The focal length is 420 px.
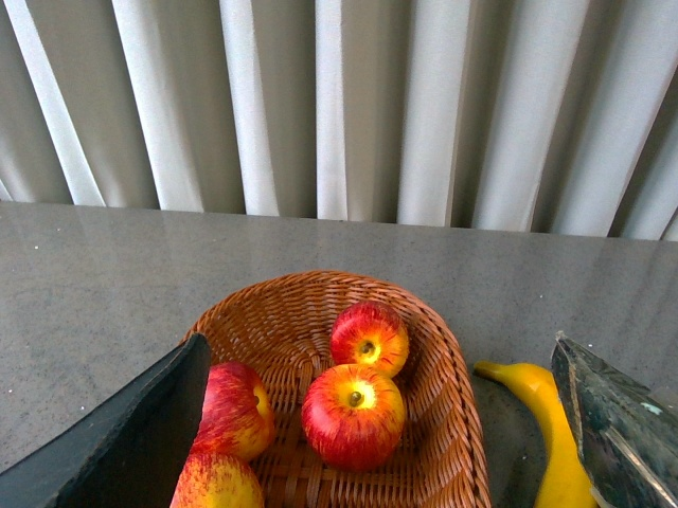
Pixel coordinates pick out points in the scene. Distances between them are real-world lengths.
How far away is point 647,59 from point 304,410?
0.585 meters

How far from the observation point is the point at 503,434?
353mm

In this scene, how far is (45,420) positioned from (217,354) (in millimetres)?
157

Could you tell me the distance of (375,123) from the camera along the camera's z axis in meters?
0.619

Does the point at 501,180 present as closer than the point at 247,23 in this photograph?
No

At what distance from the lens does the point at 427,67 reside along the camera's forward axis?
0.558 m

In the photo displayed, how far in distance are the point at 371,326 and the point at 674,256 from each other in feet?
1.793

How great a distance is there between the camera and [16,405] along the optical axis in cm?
37.6

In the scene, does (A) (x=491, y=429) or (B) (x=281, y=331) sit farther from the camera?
(B) (x=281, y=331)

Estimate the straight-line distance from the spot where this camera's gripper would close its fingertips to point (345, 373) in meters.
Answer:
0.221

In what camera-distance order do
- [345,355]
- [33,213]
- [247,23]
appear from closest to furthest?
[345,355] < [247,23] < [33,213]

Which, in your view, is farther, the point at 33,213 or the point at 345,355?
the point at 33,213

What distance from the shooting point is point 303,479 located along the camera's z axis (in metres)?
0.301

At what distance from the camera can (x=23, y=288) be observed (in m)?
0.531

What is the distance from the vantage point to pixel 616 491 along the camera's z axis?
0.257 ft

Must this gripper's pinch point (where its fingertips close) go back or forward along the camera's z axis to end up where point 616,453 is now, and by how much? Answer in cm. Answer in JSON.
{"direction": "back", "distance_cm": 2.4}

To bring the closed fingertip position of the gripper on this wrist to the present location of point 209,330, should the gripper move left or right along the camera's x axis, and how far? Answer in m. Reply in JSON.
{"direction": "left", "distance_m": 0.123}

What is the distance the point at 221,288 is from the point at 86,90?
1.205ft

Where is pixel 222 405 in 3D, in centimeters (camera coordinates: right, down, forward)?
(-7.4, 9.3, 27.1)

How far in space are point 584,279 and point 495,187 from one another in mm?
187

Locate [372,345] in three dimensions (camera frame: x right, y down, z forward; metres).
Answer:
(0.028, 0.068, 0.342)

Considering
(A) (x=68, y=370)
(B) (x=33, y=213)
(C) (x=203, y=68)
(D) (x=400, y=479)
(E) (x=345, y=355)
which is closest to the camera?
(D) (x=400, y=479)

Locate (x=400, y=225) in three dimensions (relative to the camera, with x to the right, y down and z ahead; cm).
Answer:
(10.2, -5.7, 69.0)

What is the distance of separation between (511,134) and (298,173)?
1.069 ft

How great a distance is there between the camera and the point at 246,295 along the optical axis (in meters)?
0.408

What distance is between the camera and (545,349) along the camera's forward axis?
17.50 inches

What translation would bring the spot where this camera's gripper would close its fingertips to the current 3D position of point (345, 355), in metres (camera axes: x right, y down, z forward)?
(-0.003, 0.056, 0.245)
